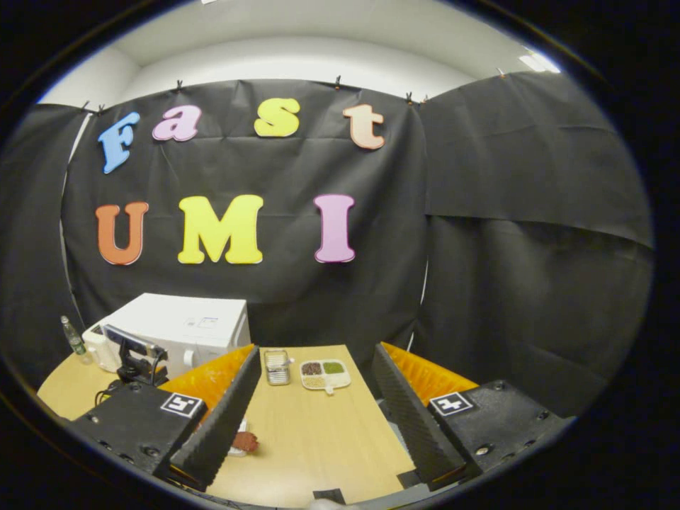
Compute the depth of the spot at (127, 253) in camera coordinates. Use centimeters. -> approximately 66.0 cm
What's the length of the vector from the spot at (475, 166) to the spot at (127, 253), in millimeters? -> approximately 1508 mm
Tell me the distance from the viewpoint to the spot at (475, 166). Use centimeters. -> approximately 72.8 cm
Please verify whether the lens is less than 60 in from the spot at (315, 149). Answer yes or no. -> yes
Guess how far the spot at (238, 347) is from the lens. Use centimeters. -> approximately 50.7 cm
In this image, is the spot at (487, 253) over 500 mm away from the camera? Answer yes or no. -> yes
